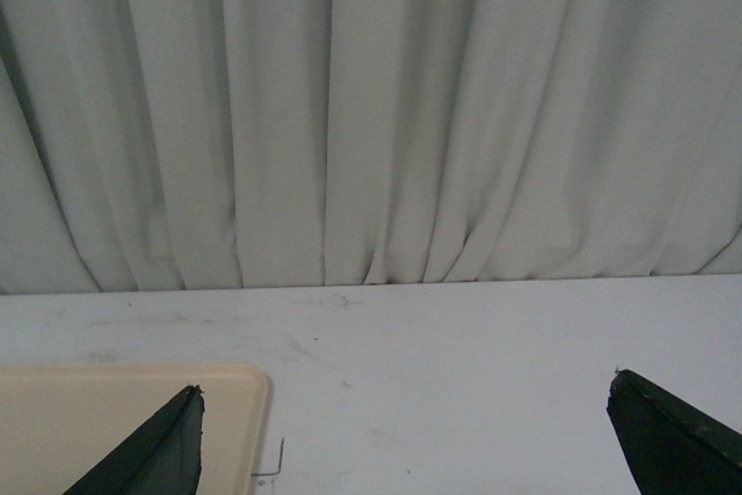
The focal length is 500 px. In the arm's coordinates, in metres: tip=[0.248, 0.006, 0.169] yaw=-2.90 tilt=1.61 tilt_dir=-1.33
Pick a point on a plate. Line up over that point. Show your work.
Plate: pixel (58, 451)
Going straight down, the gripper lands: below the picture
Gap right in the picture ≈ -0.254 m
Gap up in the picture ≈ 0.220 m
Picture right, in the arm's axes = (cos(yaw), sin(yaw)) = (cos(-2.90), sin(-2.90)) = (-0.971, -0.239)
Picture up, in the arm's axes = (-sin(yaw), cos(yaw)) = (0.239, -0.971)
Move = gap right * picture right + gap up * picture up = -0.254 * (-0.971, -0.239) + 0.220 * (0.239, -0.971) = (0.299, -0.153) m
Target = tip + move = (0.248, 0.006) + (0.299, -0.153) = (0.547, -0.147) m
Distance to move = sqrt(0.299^2 + (-0.153)^2) = 0.336 m
Lined up already (within 0.02 m)? 0.336 >= 0.02, so no
